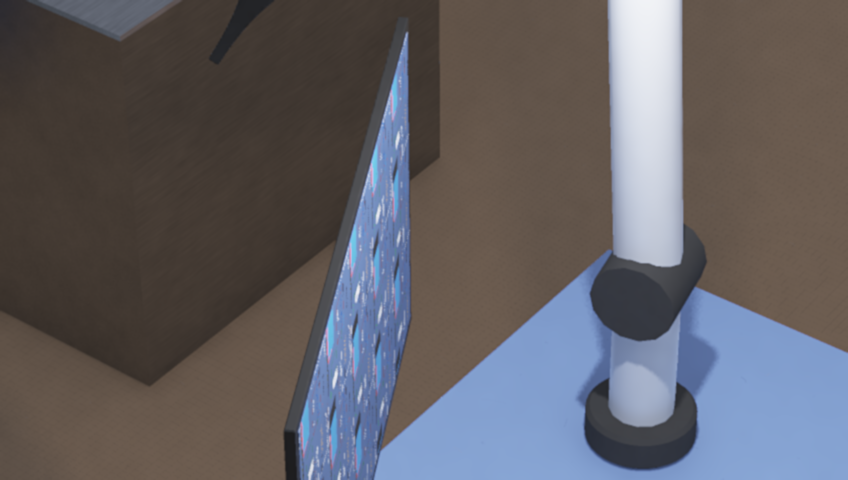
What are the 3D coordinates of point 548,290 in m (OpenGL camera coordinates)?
(0.168, -0.068, -3.749)

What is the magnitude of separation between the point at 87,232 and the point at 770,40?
1.233m

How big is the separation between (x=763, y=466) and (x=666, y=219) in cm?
28.0

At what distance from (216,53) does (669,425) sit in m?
0.520

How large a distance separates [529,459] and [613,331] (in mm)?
163

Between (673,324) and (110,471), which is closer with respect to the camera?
(673,324)

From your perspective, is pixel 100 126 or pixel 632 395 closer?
pixel 632 395

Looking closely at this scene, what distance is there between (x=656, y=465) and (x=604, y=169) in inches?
59.72

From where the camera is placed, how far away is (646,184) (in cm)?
232.2

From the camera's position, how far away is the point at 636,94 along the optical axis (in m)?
2.271

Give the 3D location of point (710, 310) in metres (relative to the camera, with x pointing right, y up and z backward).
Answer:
(0.274, -0.068, -2.667)

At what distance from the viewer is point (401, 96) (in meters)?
2.238

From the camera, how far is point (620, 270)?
236.9 centimetres

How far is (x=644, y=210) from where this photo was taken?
233.8cm

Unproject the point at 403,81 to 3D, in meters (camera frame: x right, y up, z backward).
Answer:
(-0.017, 0.128, -2.242)

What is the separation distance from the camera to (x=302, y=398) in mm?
1869

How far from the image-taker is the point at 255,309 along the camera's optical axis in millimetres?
3720

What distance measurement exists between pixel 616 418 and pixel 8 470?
120.4cm

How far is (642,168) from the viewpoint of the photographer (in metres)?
2.313

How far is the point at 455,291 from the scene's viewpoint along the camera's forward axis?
12.299ft
